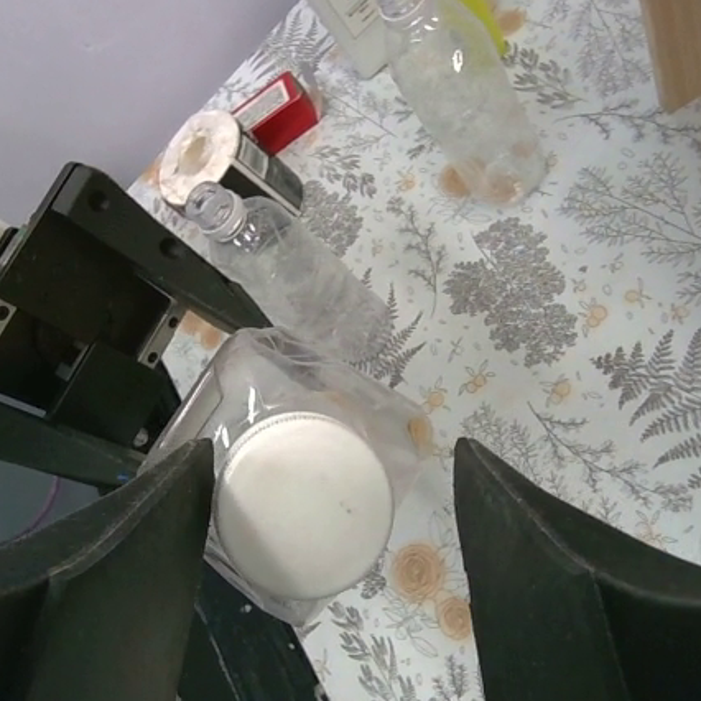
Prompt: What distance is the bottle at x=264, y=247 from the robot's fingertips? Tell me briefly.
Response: Looks like 28.0 cm.

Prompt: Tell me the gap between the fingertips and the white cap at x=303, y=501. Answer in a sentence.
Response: Distance is 1.7 cm.

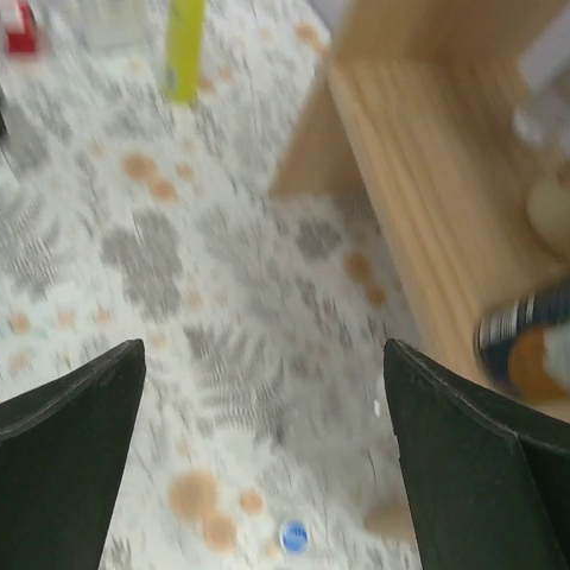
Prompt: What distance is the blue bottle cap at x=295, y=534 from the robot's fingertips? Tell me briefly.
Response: Looks like 35.6 cm.

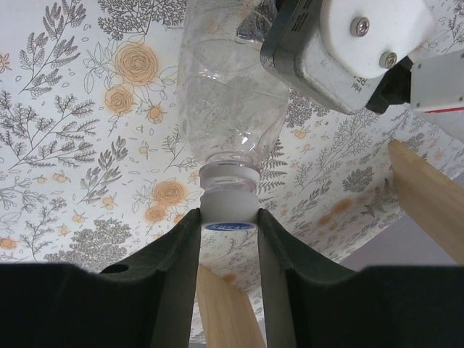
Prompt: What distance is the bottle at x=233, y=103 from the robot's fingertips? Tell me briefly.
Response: Looks like 5.6 cm.

